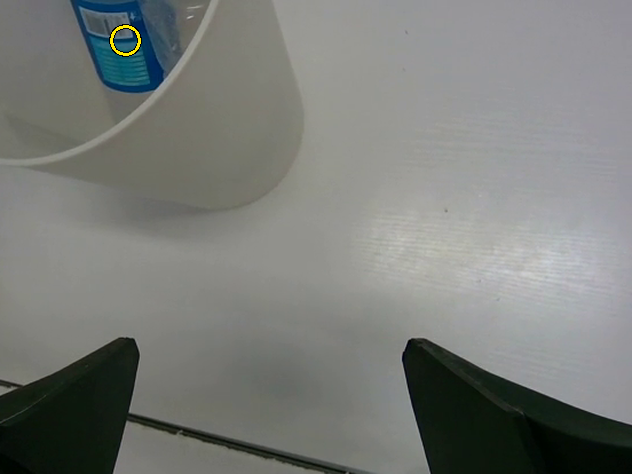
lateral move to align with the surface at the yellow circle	91 mm to the left.
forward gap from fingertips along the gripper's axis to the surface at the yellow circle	218 mm.
